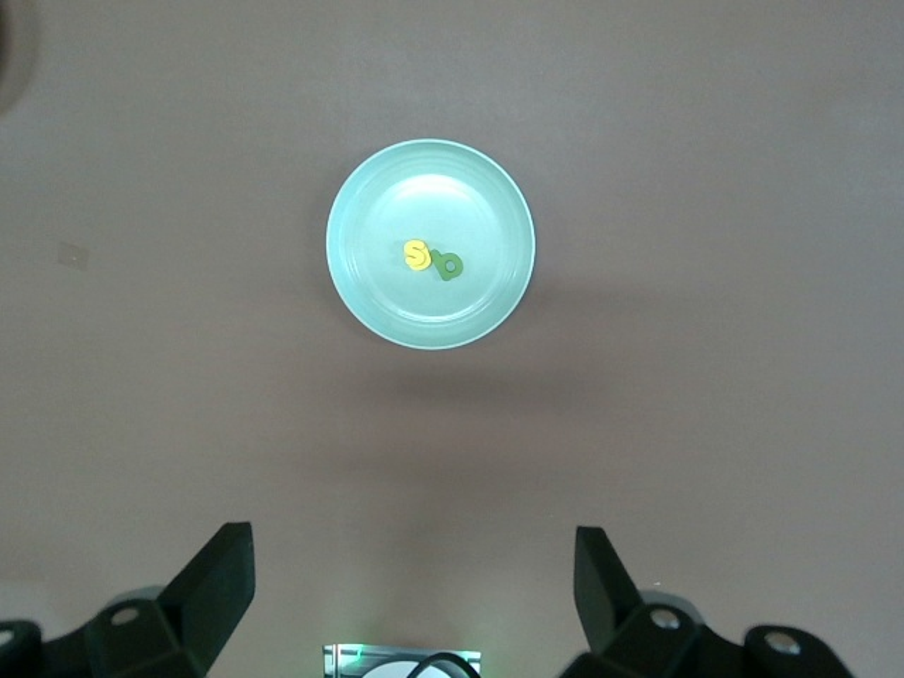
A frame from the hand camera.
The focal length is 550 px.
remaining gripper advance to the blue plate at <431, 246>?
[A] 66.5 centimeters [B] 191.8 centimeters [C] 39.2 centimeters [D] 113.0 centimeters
C
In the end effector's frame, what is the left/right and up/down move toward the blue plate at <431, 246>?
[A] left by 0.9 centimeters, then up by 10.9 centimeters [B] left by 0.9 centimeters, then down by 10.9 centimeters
A
